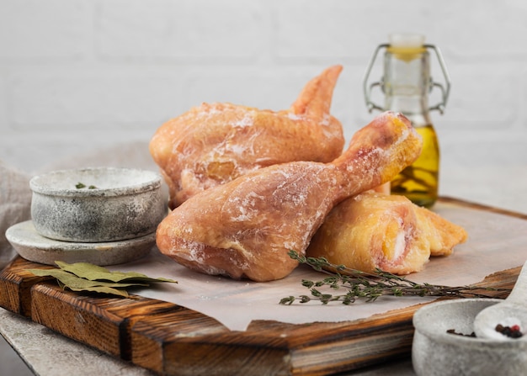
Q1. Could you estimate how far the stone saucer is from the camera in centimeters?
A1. 69.8 cm

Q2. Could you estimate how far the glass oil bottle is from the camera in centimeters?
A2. 86.2 cm

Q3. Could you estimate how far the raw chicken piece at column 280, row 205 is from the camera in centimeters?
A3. 66.7 cm

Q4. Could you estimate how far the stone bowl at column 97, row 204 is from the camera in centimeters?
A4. 70.0 cm

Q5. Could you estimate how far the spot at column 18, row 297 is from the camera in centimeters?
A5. 67.1 cm

